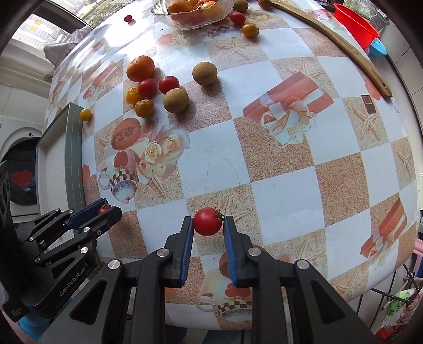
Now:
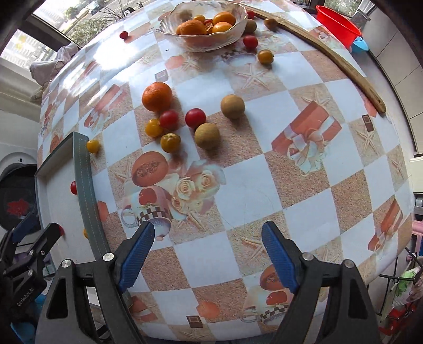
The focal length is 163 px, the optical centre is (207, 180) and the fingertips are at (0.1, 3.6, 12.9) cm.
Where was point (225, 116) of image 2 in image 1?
[198, 83]
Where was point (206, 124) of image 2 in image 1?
[175, 89]
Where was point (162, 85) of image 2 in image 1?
[145, 58]
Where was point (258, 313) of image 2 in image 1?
[216, 303]
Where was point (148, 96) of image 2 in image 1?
[130, 67]
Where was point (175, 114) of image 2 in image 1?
[152, 83]
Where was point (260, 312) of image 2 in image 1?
[218, 303]
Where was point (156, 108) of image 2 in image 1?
[137, 78]
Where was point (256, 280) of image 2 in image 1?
[214, 262]
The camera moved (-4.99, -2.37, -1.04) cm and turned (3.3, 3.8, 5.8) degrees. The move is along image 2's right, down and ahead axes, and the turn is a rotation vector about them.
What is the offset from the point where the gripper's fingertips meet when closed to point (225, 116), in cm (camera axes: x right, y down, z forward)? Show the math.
Match in image 1: (198, 83)
Lens distortion: too large to triangulate
Depth ≈ 17.3 cm
Right of the camera ≈ 2.0 cm
Down from the camera ≈ -7.3 cm
Offset = (right, down, depth) - fingertips = (2.0, -7.3, 17.3) - (0.1, 3.6, 12.9) = (1.9, -10.9, 4.4) cm
Between the fingers? no
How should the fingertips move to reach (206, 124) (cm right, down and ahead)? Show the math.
Match in image 1: (175, 89)
Lens distortion: too large to triangulate
Depth ≈ 15.5 cm
Right of the camera ≈ -0.1 cm
Down from the camera ≈ -5.6 cm
Offset = (right, down, depth) - fingertips = (-0.1, -5.6, 15.5) - (0.1, 3.6, 12.9) = (-0.2, -9.2, 2.6) cm
Between the fingers? no
